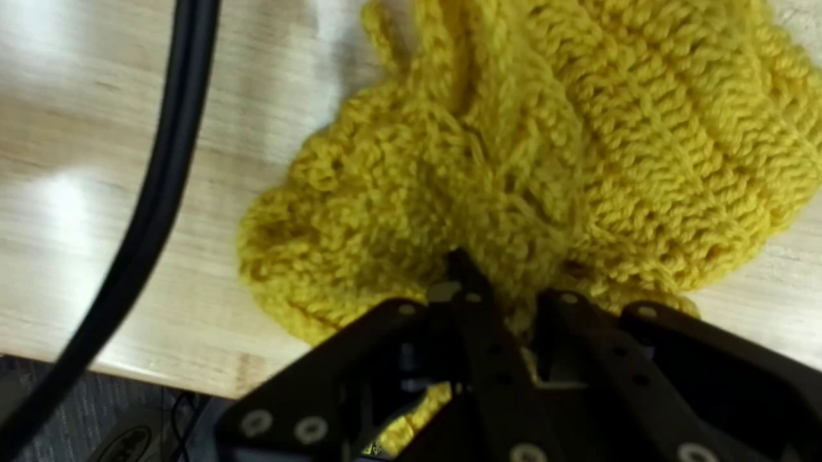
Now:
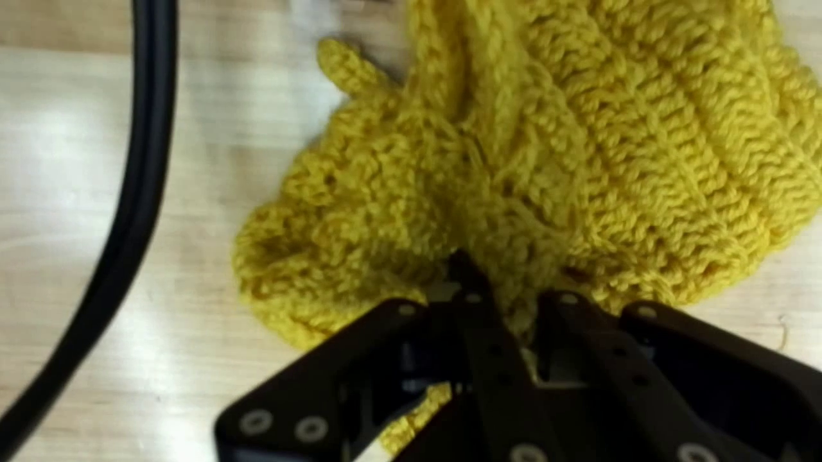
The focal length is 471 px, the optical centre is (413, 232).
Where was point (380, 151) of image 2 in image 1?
moved
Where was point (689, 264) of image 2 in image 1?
moved
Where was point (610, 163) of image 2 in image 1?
moved
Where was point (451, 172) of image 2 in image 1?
moved
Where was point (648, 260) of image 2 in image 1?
moved
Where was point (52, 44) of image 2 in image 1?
out of view
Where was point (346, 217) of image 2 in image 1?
moved
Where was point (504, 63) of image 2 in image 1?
moved
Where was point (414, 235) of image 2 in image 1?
moved
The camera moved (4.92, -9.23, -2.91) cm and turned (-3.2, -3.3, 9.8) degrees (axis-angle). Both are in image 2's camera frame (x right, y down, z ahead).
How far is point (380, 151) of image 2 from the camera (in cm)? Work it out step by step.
Same point in image 1: it moved, so can't triangulate
Depth by eye ≈ 14.2 cm
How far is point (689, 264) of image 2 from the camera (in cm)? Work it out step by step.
Same point in image 1: it moved, so can't triangulate
Depth by eye ≈ 15.3 cm
